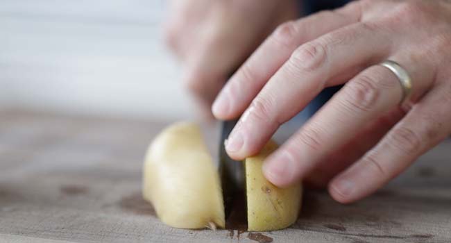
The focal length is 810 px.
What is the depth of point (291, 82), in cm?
37.7
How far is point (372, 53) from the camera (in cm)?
38.6
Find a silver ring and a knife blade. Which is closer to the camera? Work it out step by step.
Silver ring: pixel (400, 77), depth ≈ 37.8 cm
Knife blade: pixel (230, 170), depth ≈ 42.6 cm
Depths: 37.8 < 42.6
Closer: silver ring
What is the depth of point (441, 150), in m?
0.558
